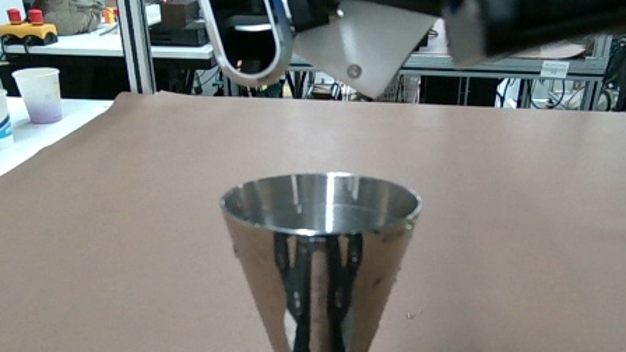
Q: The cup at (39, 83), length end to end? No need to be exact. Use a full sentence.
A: The maximum extent of the cup at (39, 83) is roughly 10cm.
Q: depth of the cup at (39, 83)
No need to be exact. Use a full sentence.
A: The depth of the cup at (39, 83) is 96cm.
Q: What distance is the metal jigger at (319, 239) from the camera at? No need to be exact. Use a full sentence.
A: Along the camera's viewing axis, the metal jigger at (319, 239) is 11cm out.
